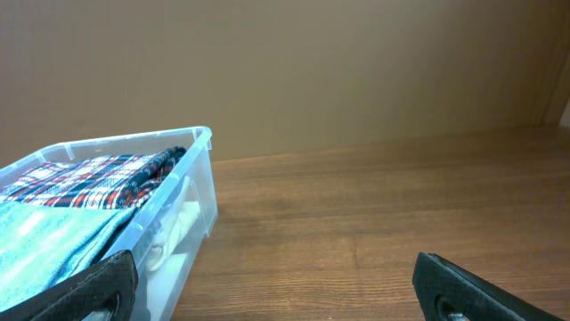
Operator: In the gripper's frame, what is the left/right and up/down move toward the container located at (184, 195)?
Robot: 11cm left and 10cm down
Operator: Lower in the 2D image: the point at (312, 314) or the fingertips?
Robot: the point at (312, 314)
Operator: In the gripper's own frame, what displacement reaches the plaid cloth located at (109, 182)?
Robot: 19cm left, 8cm down and 21cm forward
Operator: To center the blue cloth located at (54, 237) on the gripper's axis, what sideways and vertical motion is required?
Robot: 18cm left and 8cm down
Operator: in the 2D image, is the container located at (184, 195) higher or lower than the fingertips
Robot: higher
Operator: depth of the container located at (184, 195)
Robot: 33cm
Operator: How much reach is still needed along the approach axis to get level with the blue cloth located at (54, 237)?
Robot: 11cm
